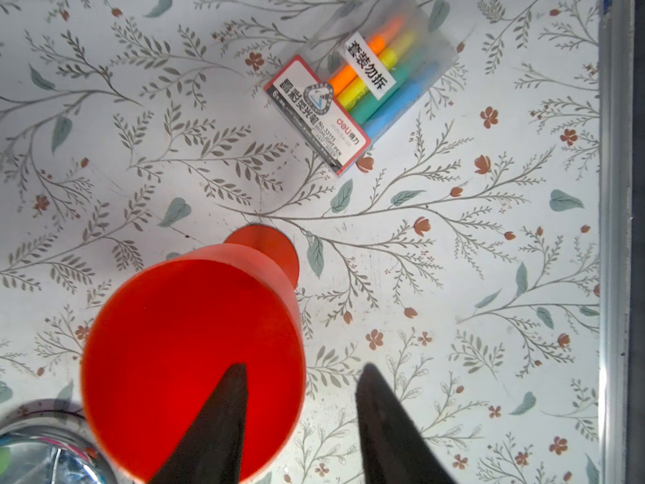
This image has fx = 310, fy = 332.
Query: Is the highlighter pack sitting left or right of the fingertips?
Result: right
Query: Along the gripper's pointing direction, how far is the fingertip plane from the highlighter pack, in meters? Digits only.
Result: 0.217
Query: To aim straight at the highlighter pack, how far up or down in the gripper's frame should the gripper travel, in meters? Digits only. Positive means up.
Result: +0.076
